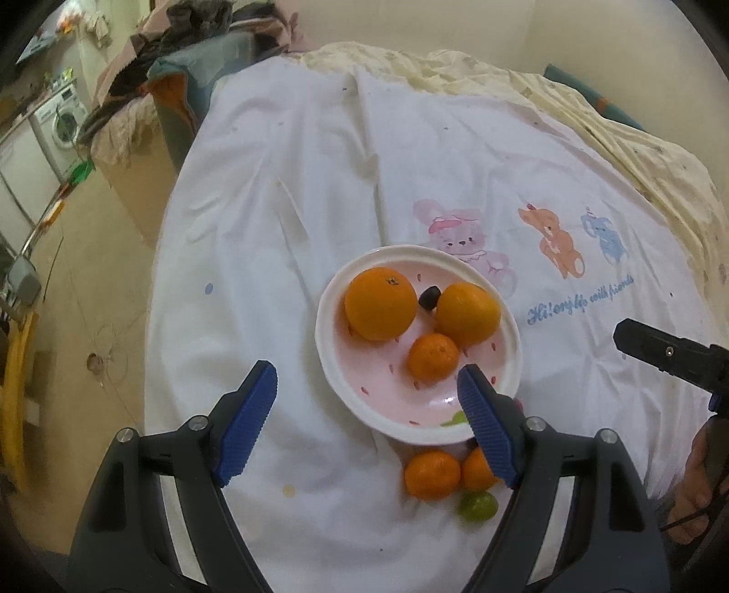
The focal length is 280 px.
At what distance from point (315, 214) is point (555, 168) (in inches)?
20.67

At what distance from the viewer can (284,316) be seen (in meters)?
0.24

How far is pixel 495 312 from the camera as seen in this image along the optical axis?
23.9 cm

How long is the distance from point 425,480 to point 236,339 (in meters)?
0.18

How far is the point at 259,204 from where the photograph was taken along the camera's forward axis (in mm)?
302

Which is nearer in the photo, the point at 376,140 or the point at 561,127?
the point at 376,140

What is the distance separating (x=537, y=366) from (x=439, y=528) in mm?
187

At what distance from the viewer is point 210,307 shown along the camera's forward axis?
217 millimetres

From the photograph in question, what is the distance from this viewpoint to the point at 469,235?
0.33 meters

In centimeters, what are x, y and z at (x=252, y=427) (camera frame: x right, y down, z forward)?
(-4.0, 4.7, 8.4)

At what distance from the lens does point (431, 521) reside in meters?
0.17

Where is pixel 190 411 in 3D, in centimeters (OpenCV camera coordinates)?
(-13.7, 9.1, 17.4)

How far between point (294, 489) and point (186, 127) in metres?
0.46

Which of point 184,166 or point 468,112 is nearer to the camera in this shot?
point 184,166

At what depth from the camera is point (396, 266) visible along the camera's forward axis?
28.9 centimetres

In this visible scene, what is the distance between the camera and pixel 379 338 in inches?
9.21

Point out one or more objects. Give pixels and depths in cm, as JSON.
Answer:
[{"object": "small dark fruit", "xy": [429, 298], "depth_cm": 27.4}, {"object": "crumpled cream blanket", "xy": [500, 78], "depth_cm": 79.6}]

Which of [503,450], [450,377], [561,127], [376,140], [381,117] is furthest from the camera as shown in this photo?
[561,127]
